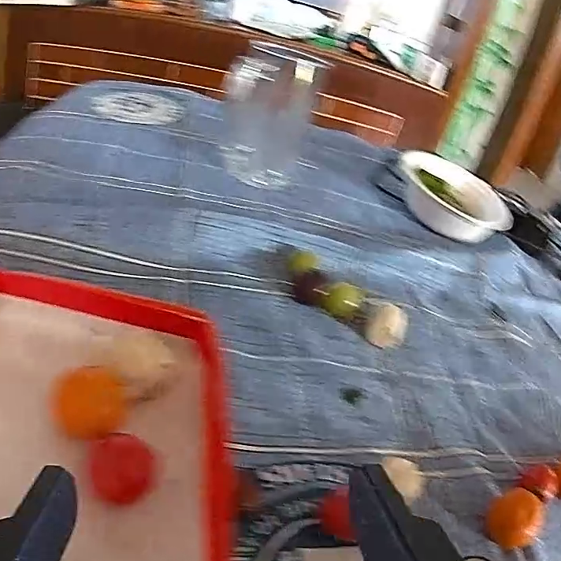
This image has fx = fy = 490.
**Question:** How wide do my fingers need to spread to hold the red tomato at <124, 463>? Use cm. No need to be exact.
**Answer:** Roughly 3 cm.

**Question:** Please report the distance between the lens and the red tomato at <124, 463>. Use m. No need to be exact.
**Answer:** The red tomato at <124, 463> sits about 0.20 m away.

